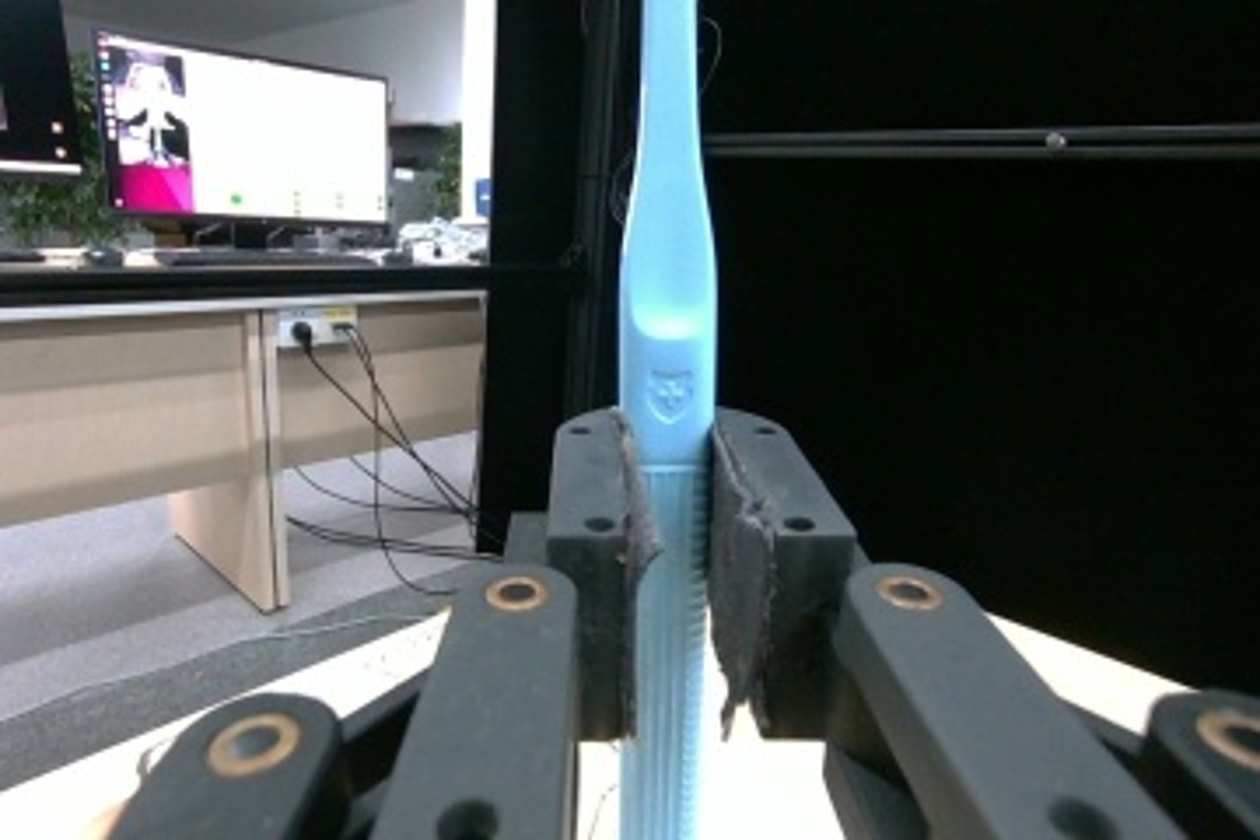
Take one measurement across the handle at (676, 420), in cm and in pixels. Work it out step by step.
True size ≈ 1.1 cm
Edges: (628, 420), (712, 420)
Size in pixels = 712 - 628 = 84 px
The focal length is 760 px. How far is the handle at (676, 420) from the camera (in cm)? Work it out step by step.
Depth = focal length * true size / size in pixels = 760 * 1.1 / 84 = 10.0 cm
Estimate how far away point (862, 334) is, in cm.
113.3
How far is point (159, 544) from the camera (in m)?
1.90
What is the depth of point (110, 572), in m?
1.75
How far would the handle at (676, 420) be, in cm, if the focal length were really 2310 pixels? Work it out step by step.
Depth = focal length * true size / size in pixels = 2310 * 1.1 / 84 = 30.2 cm
